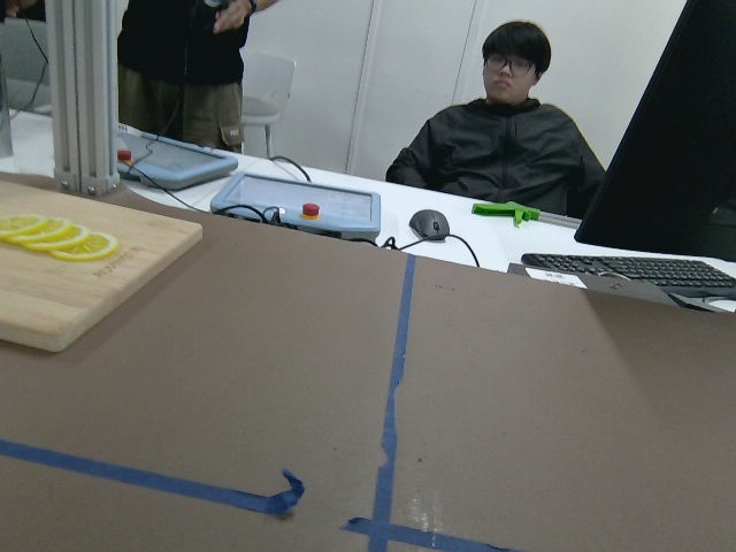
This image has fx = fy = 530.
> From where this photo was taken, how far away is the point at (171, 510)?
The camera is 27.8 centimeters from the point at (171, 510).
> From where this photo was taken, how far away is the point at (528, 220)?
The camera is 122.9 centimeters from the point at (528, 220).
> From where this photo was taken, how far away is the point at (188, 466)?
The camera is 30.5 centimeters from the point at (188, 466).
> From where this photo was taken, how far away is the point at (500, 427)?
The camera is 38.6 centimeters from the point at (500, 427).
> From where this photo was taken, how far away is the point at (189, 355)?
The camera is 39.7 centimeters from the point at (189, 355).
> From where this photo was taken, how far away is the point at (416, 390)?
The camera is 40.7 centimeters from the point at (416, 390).
